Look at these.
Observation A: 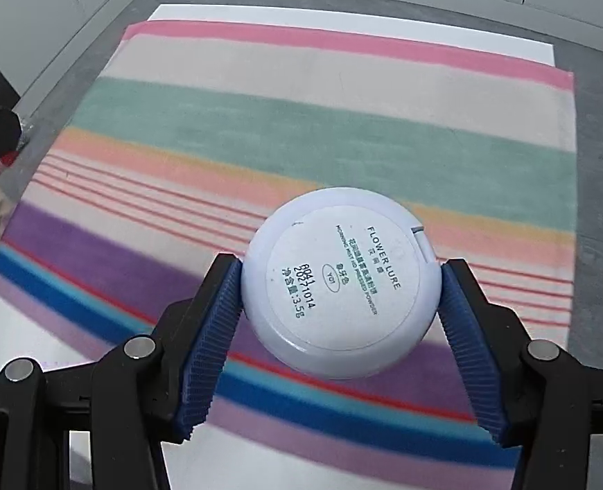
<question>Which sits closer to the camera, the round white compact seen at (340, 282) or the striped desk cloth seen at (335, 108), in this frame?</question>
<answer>The round white compact</answer>
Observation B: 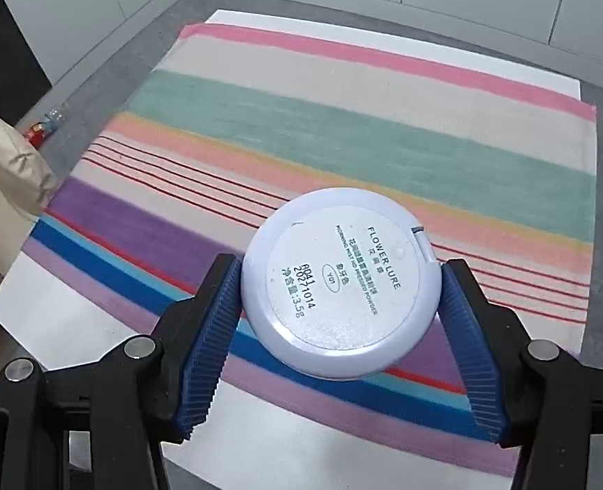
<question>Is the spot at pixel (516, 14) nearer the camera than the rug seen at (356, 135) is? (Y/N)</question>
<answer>N</answer>
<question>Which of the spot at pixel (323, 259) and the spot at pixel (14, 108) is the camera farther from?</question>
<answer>The spot at pixel (14, 108)</answer>
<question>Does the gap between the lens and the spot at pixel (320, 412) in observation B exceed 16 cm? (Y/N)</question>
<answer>Y</answer>
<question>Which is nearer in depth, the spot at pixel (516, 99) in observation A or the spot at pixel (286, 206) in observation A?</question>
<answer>The spot at pixel (286, 206) in observation A</answer>
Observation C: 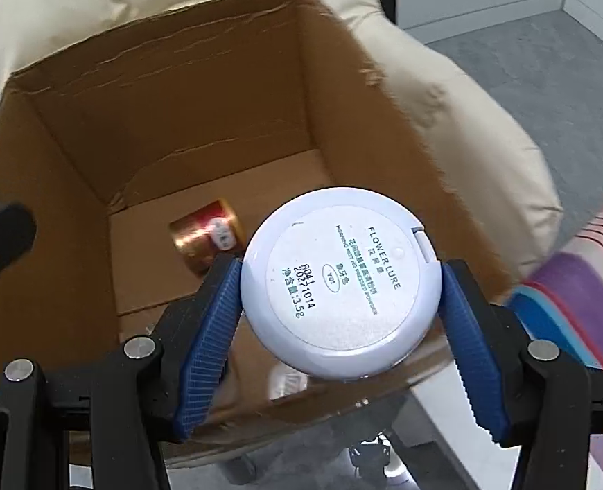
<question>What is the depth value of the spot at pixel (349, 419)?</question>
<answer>72.9 cm</answer>
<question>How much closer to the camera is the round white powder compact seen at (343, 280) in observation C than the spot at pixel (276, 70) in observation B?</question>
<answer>38.8 cm</answer>
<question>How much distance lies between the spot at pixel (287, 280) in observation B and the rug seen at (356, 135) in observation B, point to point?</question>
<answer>35.1 cm</answer>
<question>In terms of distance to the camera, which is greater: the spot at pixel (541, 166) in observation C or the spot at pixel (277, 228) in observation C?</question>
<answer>The spot at pixel (541, 166) in observation C</answer>
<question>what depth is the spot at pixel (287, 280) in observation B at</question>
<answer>11.2 cm</answer>
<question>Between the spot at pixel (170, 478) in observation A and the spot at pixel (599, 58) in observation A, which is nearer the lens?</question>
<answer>The spot at pixel (170, 478) in observation A</answer>
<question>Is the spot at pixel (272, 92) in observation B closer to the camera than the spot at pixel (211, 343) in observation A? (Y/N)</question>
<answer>N</answer>
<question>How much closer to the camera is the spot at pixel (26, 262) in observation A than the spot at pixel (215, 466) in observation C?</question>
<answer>32.0 cm</answer>
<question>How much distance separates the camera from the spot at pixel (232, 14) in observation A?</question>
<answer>49.1 cm</answer>
